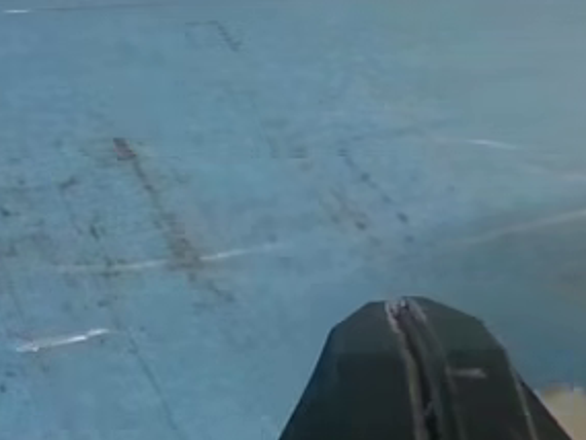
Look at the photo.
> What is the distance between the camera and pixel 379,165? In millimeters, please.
215 millimeters
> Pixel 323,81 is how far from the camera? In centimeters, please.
24.2 centimeters
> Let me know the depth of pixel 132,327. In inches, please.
6.1 inches
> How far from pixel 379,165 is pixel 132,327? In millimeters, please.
88 millimeters
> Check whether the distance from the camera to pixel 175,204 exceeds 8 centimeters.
yes
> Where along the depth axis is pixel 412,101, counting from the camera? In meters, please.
0.244 meters
